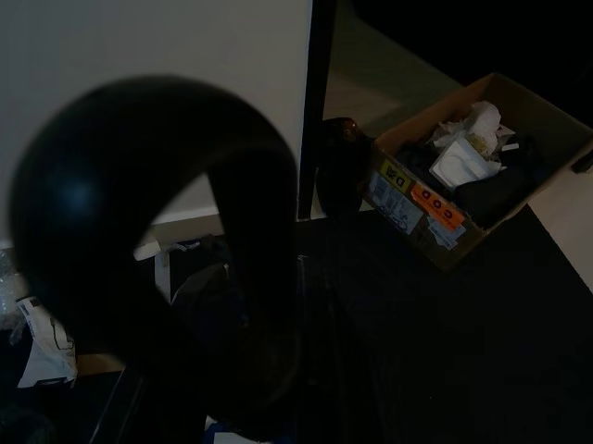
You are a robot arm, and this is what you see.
Need depth of the spot at (250, 56) from the camera.

about 0.490 m

What's the camera depth reading for the spot at (471, 144)?

about 0.756 m

Is the spot at (217, 51) further away from the camera than the spot at (419, 247)? (yes/no)

no

Report the point-to-point distance between the spot at (419, 247) and the spot at (471, 144).

about 0.233 m

How long would a straight line from the spot at (217, 51) to the spot at (385, 363) be?

about 0.561 m

Compare the spot at (385, 363) with the spot at (411, 224): which one is closer to the camera?

the spot at (385, 363)

the spot at (438, 200) further than 0.38 m from cam
(yes/no)

yes

